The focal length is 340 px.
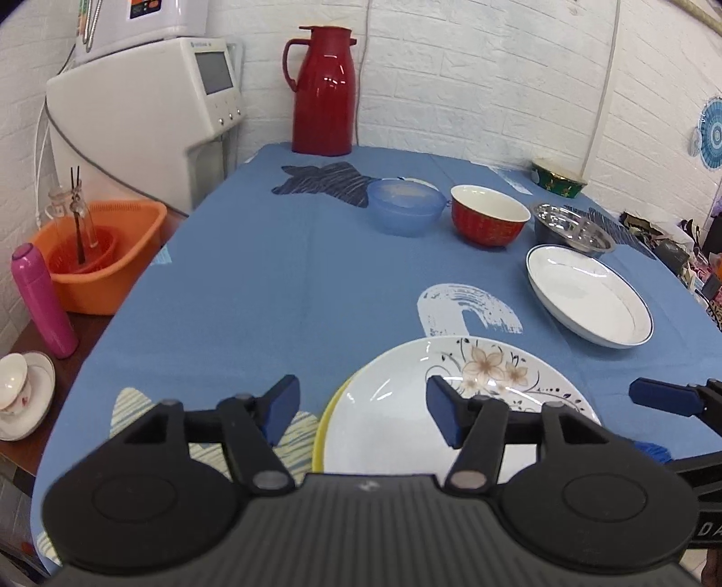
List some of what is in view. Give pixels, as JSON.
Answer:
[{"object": "yellow plate", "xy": [326, 422]}]

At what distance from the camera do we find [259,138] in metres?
0.741

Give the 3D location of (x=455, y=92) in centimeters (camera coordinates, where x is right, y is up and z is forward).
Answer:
(20.4, 50.8, 69.4)

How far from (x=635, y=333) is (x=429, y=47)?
0.729 meters

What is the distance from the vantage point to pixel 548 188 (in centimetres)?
71.5

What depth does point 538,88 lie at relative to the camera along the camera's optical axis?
671 mm

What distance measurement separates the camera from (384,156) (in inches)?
27.82

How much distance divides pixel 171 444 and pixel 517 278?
37.8 cm

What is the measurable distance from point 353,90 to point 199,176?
38.3 centimetres

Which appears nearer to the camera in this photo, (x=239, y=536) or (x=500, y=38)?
(x=239, y=536)

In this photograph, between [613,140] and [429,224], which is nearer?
[429,224]

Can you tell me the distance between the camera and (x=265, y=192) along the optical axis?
0.480 meters

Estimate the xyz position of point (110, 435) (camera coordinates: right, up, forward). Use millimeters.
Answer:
(-178, -92, 163)

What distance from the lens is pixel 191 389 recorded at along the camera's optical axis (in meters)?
0.207

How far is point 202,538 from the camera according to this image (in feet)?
0.131

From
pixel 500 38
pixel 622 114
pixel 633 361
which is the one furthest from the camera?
pixel 622 114

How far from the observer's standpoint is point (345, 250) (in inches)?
14.43

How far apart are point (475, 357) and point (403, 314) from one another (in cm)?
8.5
